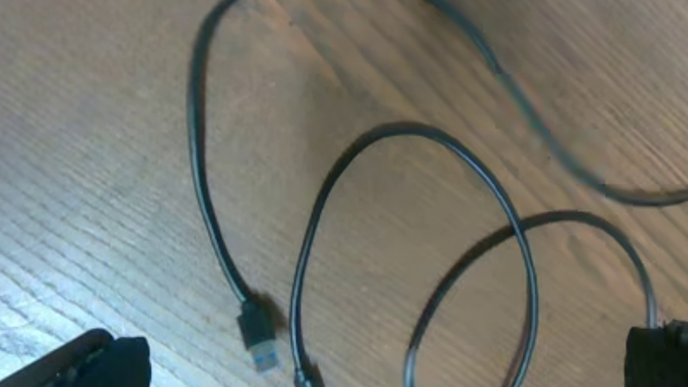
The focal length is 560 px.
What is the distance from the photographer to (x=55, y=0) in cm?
27.3

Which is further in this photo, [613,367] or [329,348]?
[613,367]

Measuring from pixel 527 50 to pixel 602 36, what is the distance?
5.5cm

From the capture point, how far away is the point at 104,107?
0.278 meters

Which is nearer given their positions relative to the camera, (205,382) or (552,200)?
(205,382)

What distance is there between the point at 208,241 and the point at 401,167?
0.356 ft

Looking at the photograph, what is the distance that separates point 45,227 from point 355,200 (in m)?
0.150

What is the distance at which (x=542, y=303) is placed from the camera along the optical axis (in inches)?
12.90

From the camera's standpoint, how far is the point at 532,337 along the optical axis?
32.6cm

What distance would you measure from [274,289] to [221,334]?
34 mm

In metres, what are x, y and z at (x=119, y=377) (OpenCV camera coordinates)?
(-0.037, 0.030, 0.097)

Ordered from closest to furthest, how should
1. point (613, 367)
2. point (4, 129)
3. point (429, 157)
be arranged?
point (4, 129) → point (429, 157) → point (613, 367)

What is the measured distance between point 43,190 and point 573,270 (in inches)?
11.43

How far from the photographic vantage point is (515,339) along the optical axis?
325 mm

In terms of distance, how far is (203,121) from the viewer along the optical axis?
0.942ft

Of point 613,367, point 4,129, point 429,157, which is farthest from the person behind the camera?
point 613,367

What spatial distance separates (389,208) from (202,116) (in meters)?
0.110

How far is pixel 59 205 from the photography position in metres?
0.275

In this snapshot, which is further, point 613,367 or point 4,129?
point 613,367

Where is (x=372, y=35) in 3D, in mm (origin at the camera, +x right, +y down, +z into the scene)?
(16, -87, 303)

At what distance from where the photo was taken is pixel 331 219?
301mm

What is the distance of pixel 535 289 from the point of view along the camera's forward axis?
32.6 centimetres

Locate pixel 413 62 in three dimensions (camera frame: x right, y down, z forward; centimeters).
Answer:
(3.9, -7.3, 30.8)
